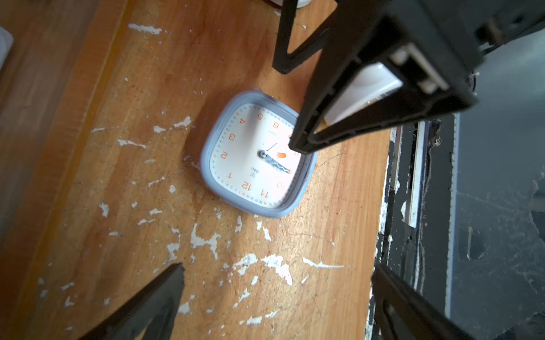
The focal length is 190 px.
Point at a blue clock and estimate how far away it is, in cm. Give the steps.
Position in the image: (254, 172)
Edges: (233, 206), (287, 106)
Size in pixels = √((287 − 233)² + (206 − 106)²) = 114 px
Real size ≈ 9.7 cm
Depth = focal length × real size ÷ size in pixels = 190 × 9.7 ÷ 114 = 16.2 cm
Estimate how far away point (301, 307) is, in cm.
18.8
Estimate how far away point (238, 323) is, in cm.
17.0
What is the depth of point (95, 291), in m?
0.143
